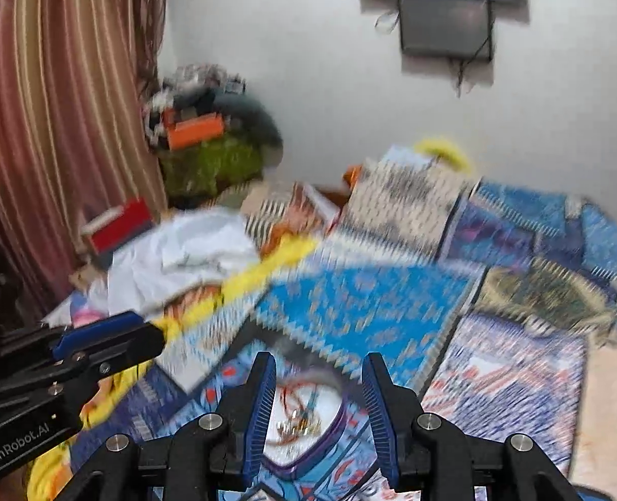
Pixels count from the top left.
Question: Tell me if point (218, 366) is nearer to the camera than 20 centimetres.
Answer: No.

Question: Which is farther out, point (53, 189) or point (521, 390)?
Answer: Point (53, 189).

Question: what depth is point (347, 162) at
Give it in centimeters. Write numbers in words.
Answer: One hundred sixty-two centimetres.

